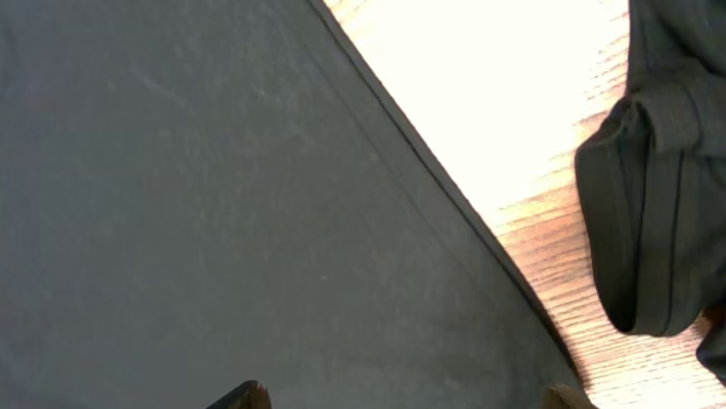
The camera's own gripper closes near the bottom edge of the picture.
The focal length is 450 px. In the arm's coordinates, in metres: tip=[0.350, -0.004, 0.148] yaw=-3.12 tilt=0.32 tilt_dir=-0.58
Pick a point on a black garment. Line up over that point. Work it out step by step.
Black garment: pixel (674, 199)
Where the gripper would land: (479, 239)
Offset right in the picture ≈ 0.091 m
Offset up in the picture ≈ 0.027 m
Picture right, in the arm's axes = (cos(yaw), sin(yaw)) = (cos(-3.12), sin(-3.12)) = (-1.000, -0.022)
Picture up, in the arm's axes = (-sin(yaw), cos(yaw)) = (0.022, -1.000)
Move = offset right * picture right + offset up * picture up = 0.091 * (-1.000, -0.022) + 0.027 * (0.022, -1.000) = (-0.090, -0.029) m
New position = tip + move = (0.350, -0.004) + (-0.090, -0.029) = (0.260, -0.033) m
Length of the move = sqrt((-0.090)^2 + (-0.029)^2) = 0.095 m
Lined up already (within 0.02 m)? 0.095 >= 0.02, so no
